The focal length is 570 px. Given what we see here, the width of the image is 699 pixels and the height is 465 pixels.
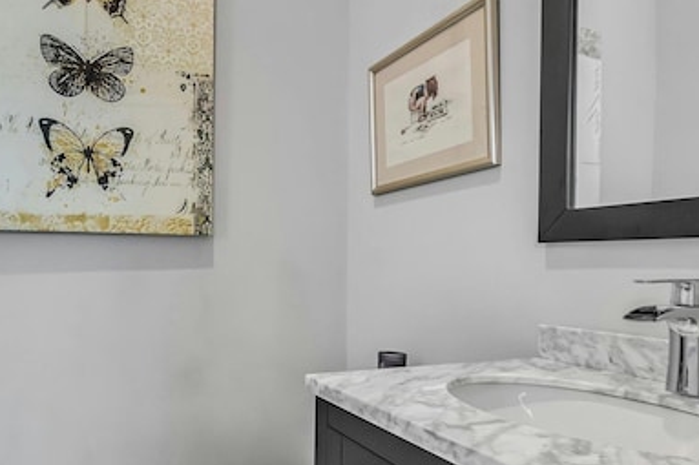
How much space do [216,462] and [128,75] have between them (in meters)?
1.17

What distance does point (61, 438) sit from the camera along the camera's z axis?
1.43 m

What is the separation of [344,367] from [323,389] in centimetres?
103

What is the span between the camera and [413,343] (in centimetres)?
159

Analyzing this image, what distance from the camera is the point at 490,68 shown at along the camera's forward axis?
4.46ft

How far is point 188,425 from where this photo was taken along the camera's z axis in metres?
1.61

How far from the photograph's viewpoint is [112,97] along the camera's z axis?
1.51m

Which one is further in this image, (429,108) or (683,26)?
(429,108)

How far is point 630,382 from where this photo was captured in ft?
3.22

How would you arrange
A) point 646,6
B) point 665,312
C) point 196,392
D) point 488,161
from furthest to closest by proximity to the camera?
point 196,392 > point 488,161 > point 646,6 > point 665,312

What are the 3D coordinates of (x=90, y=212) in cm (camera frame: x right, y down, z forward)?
(-70, -6, 145)

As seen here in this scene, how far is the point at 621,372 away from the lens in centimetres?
104

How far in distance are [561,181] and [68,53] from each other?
1245mm

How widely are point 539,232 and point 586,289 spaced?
0.47 feet

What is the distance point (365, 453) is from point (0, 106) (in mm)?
1249

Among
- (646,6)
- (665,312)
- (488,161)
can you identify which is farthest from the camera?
(488,161)

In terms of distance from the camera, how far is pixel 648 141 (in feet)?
3.52

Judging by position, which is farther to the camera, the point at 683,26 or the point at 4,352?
the point at 4,352

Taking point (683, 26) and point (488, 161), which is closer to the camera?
point (683, 26)

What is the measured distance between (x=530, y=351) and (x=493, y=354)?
11 cm

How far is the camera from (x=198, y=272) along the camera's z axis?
5.41ft

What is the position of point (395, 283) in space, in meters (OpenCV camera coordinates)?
(0.12, 0.15, 1.69)

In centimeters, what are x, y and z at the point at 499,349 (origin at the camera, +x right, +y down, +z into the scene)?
(32, 26, 132)
